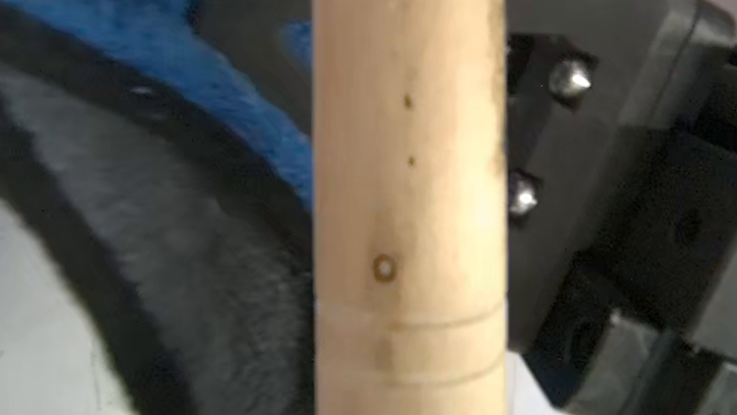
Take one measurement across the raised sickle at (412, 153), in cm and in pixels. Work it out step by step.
True size ≈ 2.1 cm
Edge pixels: (315, 155), (504, 153)
Apparent size = sqrt((504 - 315)^2 + (155 - 153)^2) = 189 px
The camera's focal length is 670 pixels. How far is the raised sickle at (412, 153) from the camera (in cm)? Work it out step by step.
Distance = focal length * true size / apparent size = 670 * 2.1 / 189 = 7.4 cm
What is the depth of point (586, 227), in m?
0.115
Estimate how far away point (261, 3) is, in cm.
11.0
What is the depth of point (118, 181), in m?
0.094
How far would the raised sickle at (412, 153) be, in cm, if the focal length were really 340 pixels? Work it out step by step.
Distance = focal length * true size / apparent size = 340 * 2.1 / 189 = 3.8 cm
